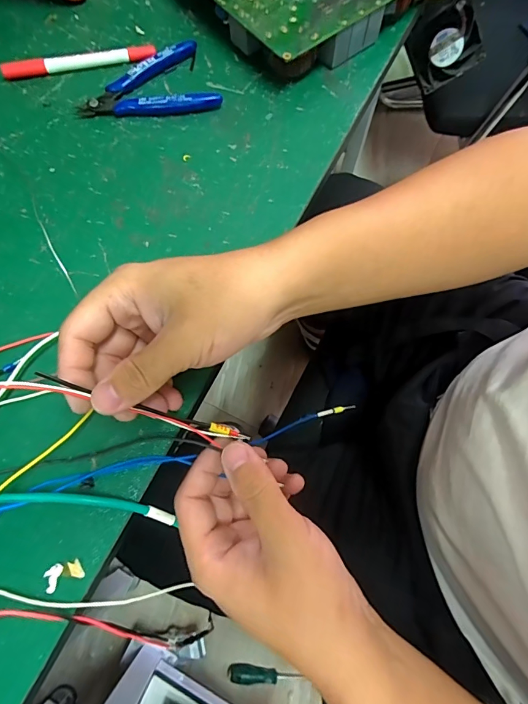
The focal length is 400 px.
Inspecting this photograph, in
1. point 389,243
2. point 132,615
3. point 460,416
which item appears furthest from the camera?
point 132,615

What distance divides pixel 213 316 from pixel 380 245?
10.8 centimetres

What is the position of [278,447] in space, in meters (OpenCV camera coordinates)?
(0.018, 0.125, 0.535)

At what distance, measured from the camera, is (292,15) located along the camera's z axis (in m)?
0.330

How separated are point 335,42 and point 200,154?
5.92 inches

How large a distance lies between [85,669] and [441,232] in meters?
1.102

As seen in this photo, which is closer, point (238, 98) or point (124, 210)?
point (124, 210)

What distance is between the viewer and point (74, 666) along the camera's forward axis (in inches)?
34.41

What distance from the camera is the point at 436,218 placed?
24.2cm

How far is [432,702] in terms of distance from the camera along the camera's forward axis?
215 millimetres

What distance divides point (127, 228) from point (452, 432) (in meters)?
0.315

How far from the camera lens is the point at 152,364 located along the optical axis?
20.5 cm

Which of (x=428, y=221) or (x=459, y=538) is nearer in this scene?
(x=428, y=221)

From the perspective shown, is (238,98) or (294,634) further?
(238,98)

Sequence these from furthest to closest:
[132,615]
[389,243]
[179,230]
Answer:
1. [132,615]
2. [179,230]
3. [389,243]

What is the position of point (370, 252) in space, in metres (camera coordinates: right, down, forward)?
(0.061, -0.058, 0.234)

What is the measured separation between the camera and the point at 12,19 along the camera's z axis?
1.265 feet

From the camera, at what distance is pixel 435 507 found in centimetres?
35.2

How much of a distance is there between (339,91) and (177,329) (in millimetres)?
290

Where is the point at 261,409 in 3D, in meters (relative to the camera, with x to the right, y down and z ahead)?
(-0.008, 0.145, 1.042)

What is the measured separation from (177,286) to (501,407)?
262 mm

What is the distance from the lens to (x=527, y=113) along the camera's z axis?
30.62 inches

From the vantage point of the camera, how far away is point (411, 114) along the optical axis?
4.408 ft
